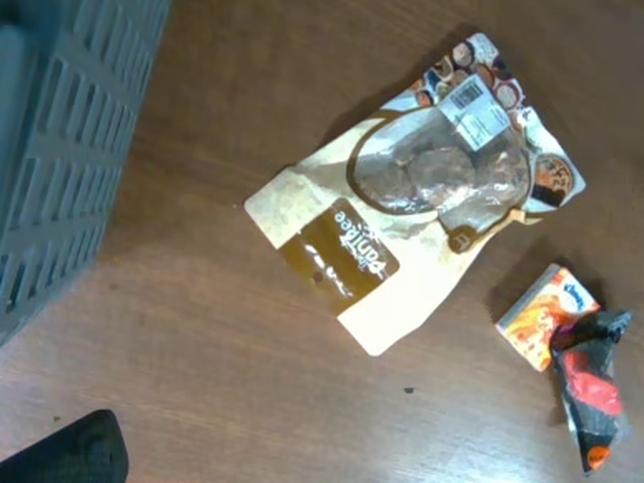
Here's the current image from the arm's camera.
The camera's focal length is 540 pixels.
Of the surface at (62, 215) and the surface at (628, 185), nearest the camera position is the surface at (62, 215).
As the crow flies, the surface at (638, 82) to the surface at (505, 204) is 17.3 centimeters.
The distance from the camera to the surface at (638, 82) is 43.8 centimeters.
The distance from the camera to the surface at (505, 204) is 41.2 centimeters.
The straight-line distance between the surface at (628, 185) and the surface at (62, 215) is 42.9 centimeters.
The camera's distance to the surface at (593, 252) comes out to 44.7 centimeters.
